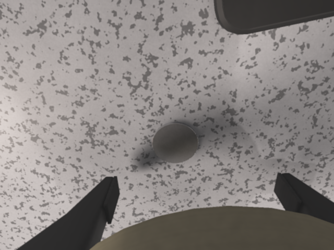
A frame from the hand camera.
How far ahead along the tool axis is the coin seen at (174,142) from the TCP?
0.9 cm.
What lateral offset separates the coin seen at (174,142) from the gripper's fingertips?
1.0 cm left.
